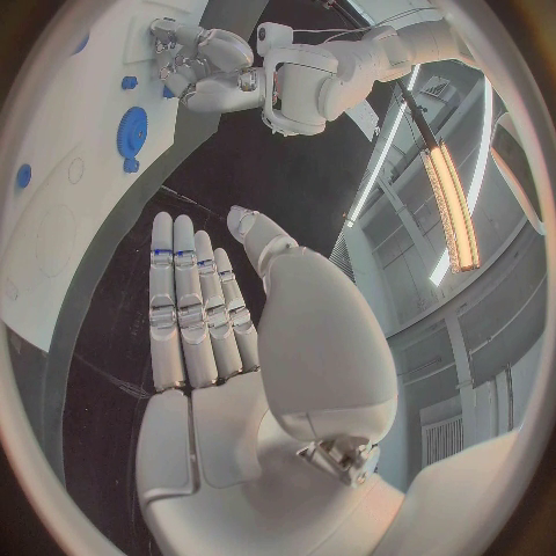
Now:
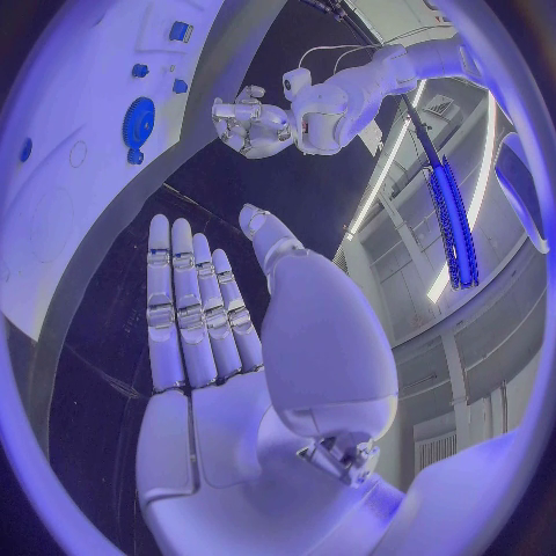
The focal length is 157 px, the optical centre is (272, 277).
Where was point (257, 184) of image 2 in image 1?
[254, 178]
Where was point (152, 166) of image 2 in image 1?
[148, 172]
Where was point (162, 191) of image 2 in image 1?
[160, 194]
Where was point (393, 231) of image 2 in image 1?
[394, 215]
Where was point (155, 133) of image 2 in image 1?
[149, 140]
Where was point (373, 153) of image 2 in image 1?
[370, 138]
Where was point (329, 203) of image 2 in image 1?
[327, 191]
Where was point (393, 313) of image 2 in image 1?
[396, 298]
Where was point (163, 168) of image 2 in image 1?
[160, 172]
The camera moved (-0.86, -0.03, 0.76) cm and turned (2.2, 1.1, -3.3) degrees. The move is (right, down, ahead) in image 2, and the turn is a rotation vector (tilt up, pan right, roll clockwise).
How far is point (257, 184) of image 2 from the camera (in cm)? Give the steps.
In image 1: (254, 178)
Lens distortion: too large to triangulate
Estimated depth ≈ 89.6 cm
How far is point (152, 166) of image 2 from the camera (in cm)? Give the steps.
In image 1: (148, 172)
Lens distortion: too large to triangulate
Estimated depth ≈ 22.1 cm
